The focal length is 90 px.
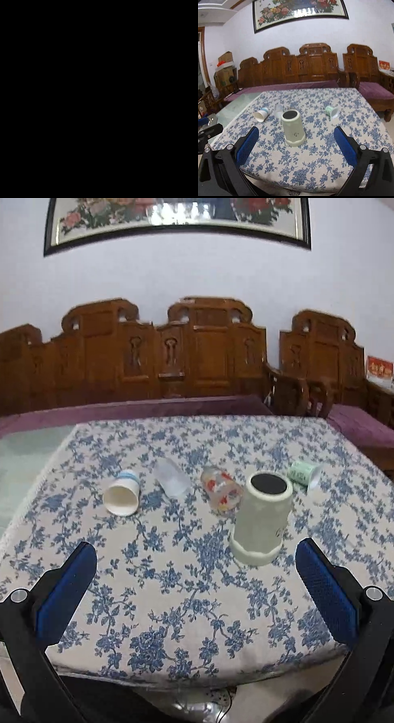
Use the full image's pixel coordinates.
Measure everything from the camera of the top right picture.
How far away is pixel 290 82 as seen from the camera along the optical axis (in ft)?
5.251

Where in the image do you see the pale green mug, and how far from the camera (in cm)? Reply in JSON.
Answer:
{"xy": [293, 127], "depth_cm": 30.9}

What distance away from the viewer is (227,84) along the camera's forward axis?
1.640 metres

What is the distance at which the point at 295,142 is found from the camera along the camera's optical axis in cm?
33.5

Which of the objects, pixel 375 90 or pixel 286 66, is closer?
pixel 375 90

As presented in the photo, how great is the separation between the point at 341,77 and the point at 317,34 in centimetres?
85.1

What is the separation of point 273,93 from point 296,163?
0.759m

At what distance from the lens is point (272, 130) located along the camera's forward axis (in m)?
0.447

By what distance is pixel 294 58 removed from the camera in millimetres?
1492

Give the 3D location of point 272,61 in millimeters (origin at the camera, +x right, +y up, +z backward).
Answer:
(-439, 692, -1604)

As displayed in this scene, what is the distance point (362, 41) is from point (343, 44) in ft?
1.350

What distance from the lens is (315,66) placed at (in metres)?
1.435

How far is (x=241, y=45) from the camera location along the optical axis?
163.7cm

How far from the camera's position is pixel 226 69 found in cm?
161.9

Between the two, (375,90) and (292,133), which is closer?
(292,133)

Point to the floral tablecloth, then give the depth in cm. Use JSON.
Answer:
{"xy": [327, 158], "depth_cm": 26.8}

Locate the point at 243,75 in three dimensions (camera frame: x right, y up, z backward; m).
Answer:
(-1.215, 0.526, -1.851)

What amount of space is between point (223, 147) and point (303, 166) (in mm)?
424

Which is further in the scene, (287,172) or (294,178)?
(287,172)
